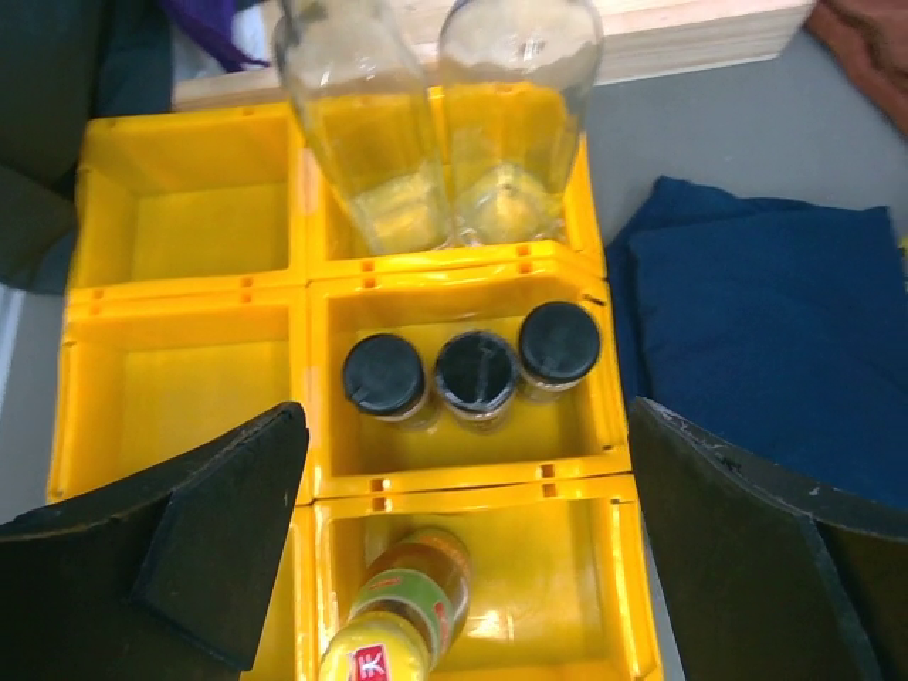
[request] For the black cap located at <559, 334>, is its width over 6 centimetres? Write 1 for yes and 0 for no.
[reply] 0
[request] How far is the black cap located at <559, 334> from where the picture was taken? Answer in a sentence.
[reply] The black cap located at <559, 334> sits 27.0 centimetres from the camera.
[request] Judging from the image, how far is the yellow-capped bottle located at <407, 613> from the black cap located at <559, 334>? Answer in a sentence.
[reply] The actual distance between the yellow-capped bottle located at <407, 613> and the black cap located at <559, 334> is close to 14.2 centimetres.
